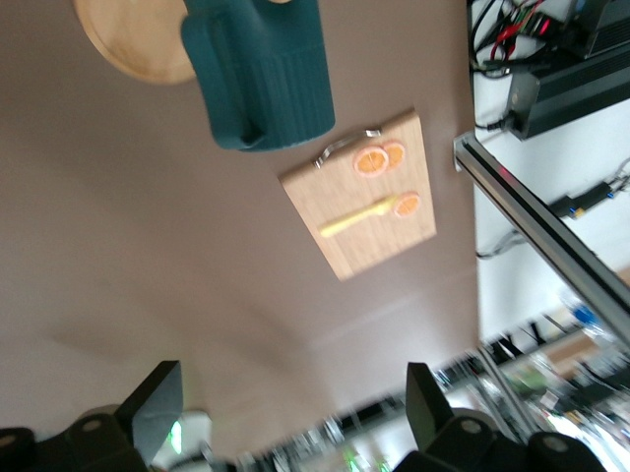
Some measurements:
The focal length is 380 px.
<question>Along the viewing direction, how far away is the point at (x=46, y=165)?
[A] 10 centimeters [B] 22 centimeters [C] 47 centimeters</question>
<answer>[C]</answer>
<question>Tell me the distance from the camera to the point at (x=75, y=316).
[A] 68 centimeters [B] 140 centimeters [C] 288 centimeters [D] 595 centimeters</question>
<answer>[A]</answer>
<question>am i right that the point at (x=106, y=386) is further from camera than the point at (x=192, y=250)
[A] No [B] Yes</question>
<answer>[B]</answer>
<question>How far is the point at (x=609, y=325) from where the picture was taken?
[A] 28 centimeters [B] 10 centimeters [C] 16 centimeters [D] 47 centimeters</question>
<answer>[D]</answer>
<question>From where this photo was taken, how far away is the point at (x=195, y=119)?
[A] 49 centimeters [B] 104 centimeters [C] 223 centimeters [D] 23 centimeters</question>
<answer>[A]</answer>
